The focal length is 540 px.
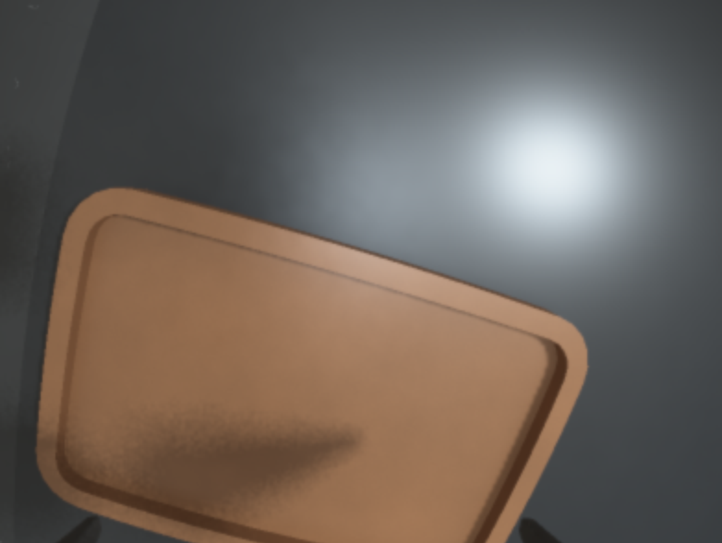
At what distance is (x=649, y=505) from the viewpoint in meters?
0.183

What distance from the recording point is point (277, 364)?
0.155 metres

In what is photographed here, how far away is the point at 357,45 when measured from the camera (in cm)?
14.5

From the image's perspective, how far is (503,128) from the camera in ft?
0.502

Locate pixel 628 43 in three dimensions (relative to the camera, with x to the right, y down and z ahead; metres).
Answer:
(0.088, -0.076, 0.152)

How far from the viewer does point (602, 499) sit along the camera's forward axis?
179 mm

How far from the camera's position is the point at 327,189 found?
151mm

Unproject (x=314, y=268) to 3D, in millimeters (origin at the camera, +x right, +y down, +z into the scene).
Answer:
(-13, -1, 151)

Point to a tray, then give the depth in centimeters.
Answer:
[294,394], 15.7 centimeters

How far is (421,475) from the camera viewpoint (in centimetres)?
16.6

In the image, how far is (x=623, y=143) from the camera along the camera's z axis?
157mm
